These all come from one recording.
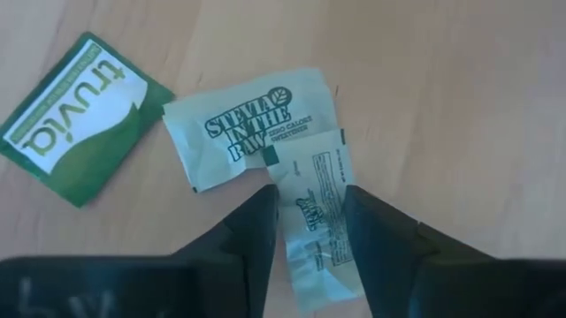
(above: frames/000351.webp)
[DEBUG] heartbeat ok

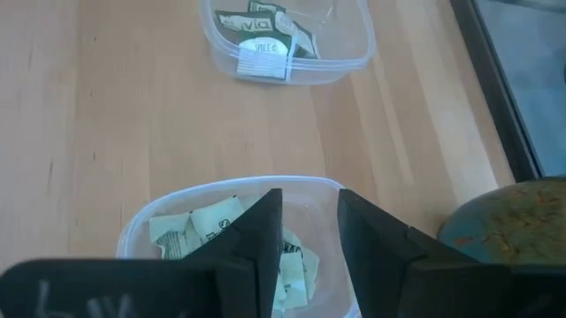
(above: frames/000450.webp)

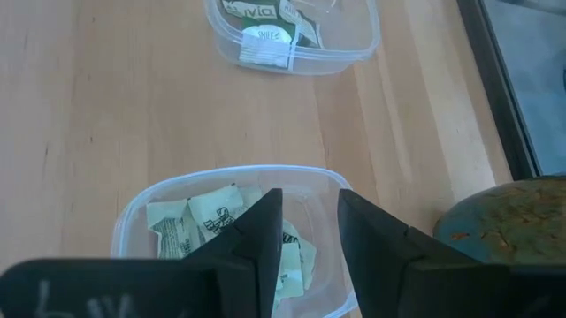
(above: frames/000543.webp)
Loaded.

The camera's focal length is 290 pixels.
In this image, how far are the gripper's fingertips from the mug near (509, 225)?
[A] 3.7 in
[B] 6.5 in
B
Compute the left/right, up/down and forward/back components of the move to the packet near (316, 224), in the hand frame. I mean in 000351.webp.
right by 0.1 in, then down by 0.3 in, then back by 0.1 in
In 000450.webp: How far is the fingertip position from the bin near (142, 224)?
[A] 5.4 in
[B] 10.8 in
A
